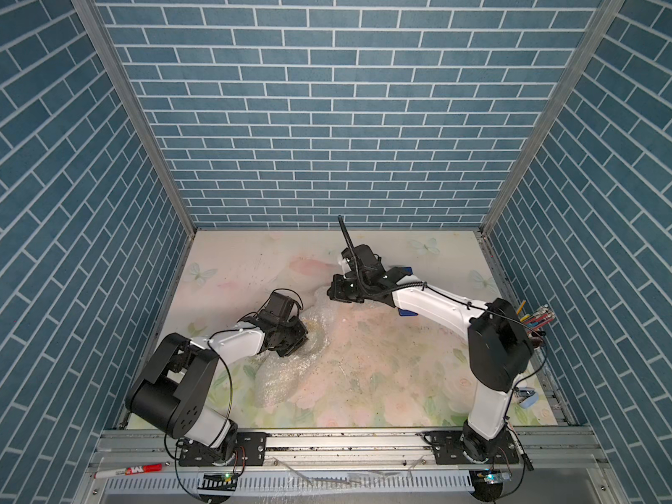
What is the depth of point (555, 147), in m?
0.899
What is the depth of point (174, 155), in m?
1.013
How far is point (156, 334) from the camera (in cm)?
100.2
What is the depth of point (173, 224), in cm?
114.1
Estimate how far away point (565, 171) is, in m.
0.871
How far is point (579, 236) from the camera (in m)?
0.815
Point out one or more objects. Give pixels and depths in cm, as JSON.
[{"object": "bundle of coloured pencils", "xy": [544, 315], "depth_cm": 79.8}]
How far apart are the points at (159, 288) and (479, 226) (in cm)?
124.4
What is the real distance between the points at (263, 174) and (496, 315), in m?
0.841
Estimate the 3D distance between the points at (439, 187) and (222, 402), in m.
0.987
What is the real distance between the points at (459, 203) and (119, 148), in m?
1.129
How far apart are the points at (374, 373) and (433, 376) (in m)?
0.165
